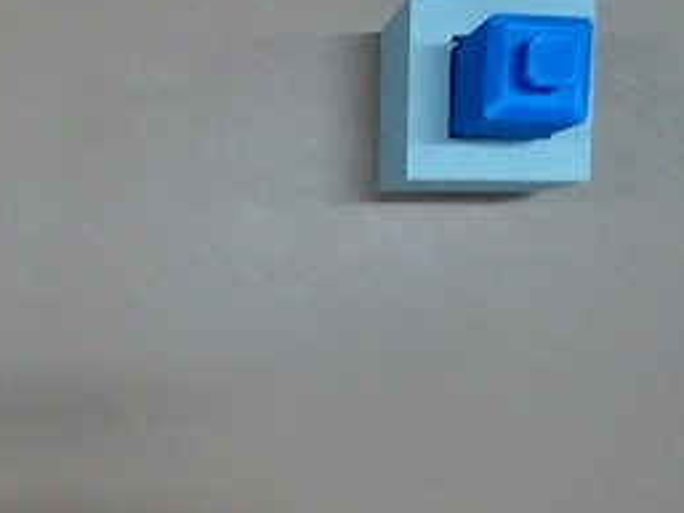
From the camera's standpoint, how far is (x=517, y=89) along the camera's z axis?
1.550ft

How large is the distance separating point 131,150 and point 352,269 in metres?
0.142

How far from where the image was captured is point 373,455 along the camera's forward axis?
1.935ft

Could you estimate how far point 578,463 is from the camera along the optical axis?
23.90 inches

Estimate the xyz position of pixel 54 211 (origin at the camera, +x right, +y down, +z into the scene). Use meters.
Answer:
(-0.162, -0.026, 0.566)

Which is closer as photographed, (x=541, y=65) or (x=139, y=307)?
(x=541, y=65)

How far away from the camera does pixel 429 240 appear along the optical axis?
597 millimetres

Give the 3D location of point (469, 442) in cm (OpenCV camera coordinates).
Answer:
(7.2, 10.8, 59.8)

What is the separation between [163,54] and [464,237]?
198mm

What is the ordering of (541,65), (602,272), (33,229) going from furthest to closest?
(602,272)
(33,229)
(541,65)

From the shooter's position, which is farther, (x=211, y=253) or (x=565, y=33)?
(x=211, y=253)

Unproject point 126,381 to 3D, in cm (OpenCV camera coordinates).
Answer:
(-12.2, 7.1, 57.0)

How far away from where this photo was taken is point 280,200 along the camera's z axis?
1.921ft

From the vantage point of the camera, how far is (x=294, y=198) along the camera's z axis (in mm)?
587

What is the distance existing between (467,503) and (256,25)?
298 millimetres

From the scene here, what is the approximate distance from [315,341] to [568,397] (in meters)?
0.150

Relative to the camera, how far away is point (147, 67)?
1.889 feet

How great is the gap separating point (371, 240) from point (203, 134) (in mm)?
112

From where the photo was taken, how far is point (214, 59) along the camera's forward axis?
1.907ft

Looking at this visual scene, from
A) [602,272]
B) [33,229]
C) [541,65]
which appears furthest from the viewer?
[602,272]

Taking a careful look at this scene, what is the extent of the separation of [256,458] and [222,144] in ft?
0.588

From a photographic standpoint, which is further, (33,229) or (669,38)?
(669,38)

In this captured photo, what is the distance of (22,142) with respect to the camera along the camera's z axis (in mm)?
564
